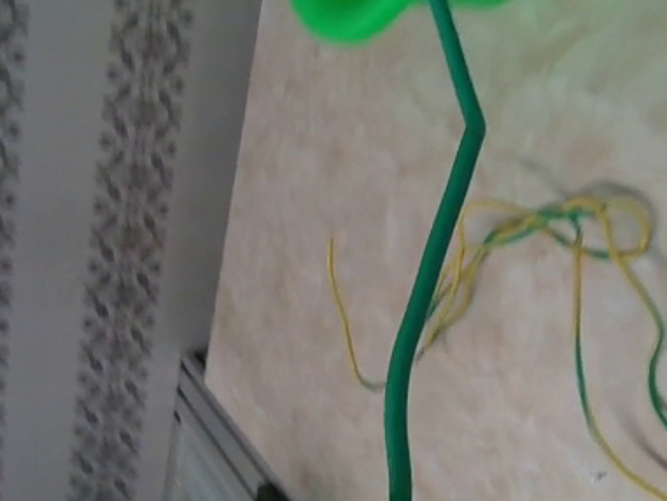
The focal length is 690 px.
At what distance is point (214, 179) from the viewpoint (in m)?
0.706

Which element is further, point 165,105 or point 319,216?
point 165,105

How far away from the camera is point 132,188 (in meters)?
0.670

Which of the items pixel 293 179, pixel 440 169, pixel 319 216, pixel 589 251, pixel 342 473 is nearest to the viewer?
pixel 589 251

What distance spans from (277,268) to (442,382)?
0.216 meters

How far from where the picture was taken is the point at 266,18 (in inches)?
23.43

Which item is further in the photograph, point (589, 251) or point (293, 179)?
point (293, 179)

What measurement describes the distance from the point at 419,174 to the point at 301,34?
7.52 inches

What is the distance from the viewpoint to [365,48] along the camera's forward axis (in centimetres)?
47.0

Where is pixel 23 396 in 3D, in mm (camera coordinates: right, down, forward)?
(-295, 141, 680)

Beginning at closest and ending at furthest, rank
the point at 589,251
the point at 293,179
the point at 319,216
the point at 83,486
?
1. the point at 589,251
2. the point at 319,216
3. the point at 293,179
4. the point at 83,486

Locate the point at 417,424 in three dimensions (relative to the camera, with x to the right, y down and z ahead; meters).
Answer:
(0.051, 0.106, 0.411)

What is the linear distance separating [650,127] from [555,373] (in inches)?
4.78

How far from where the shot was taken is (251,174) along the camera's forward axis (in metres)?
0.615

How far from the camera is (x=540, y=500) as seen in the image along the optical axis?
1.073 ft

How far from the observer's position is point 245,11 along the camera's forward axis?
0.666 meters

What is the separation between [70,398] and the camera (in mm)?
704

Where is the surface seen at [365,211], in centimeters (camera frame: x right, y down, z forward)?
(2.2, -2.6, 46.5)

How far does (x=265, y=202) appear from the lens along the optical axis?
23.26 inches

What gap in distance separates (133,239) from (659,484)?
538mm

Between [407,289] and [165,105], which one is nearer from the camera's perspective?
[407,289]

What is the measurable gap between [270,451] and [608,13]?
0.423 meters

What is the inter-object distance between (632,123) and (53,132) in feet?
1.633
